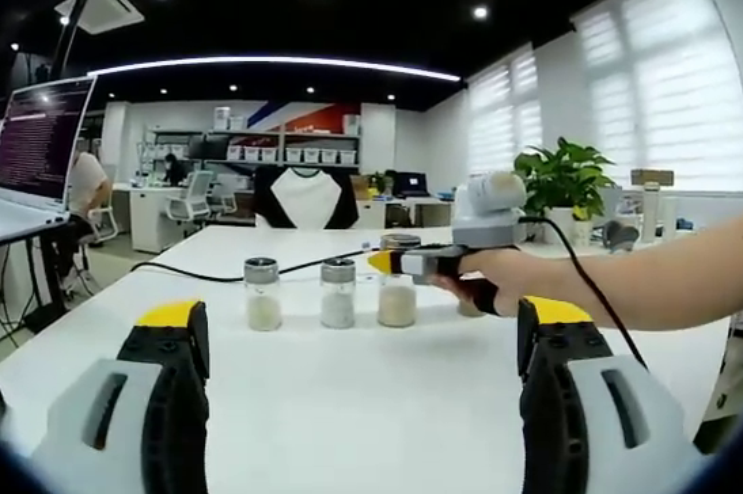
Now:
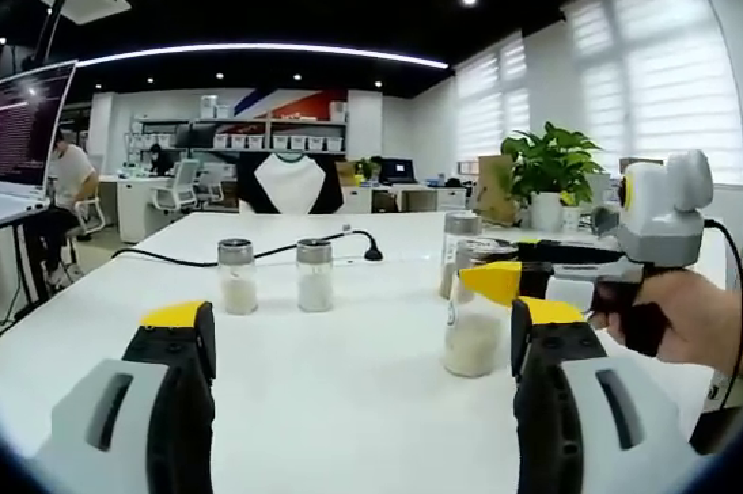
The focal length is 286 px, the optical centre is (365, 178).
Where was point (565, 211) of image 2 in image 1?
[578, 225]
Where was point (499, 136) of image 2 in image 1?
[511, 149]
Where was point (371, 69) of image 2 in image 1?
[384, 83]
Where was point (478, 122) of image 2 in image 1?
[491, 135]
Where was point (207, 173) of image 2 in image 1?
[220, 184]
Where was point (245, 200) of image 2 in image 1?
[261, 214]
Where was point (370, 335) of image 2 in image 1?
[391, 350]
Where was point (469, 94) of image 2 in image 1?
[481, 107]
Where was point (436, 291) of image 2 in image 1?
[454, 308]
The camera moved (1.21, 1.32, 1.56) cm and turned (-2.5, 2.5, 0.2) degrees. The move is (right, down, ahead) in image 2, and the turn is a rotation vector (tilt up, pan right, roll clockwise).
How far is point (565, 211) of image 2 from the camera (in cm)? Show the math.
In image 1: (578, 225)
Lens distortion: too large to triangulate
Depth by eye ≈ 74.0 cm
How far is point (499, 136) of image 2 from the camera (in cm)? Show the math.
In image 1: (511, 149)
Lens distortion: too large to triangulate
Depth by eye ≈ 323.5 cm
